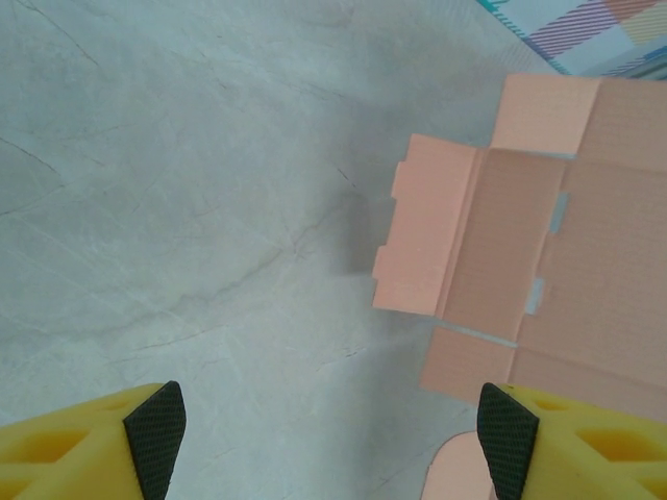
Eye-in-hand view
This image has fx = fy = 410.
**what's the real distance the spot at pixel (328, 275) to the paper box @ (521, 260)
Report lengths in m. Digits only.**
0.11

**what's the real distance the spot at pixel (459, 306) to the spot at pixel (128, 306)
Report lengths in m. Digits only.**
0.16

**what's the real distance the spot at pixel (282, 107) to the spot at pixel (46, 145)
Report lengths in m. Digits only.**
0.13

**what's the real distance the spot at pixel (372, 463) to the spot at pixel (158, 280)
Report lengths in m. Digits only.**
0.16

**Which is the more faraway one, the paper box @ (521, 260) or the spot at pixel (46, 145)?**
paper box @ (521, 260)

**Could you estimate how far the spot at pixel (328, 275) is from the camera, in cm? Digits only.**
25

